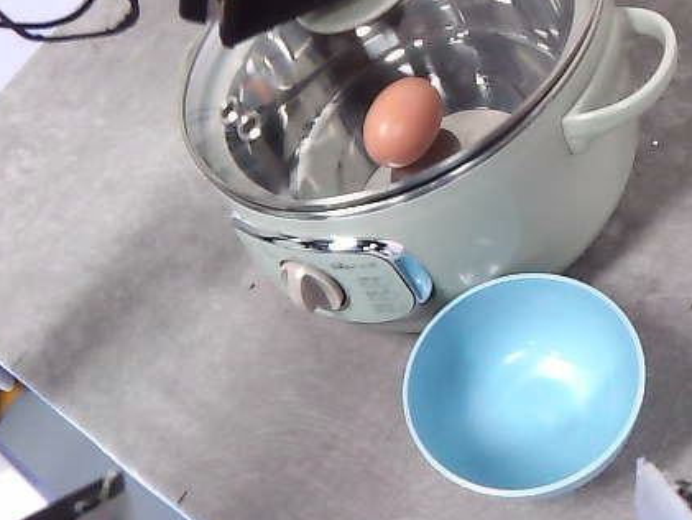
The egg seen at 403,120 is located 339 mm from the end effector's fingertips.
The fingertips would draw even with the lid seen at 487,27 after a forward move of 370 mm.
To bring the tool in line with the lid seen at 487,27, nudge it right.
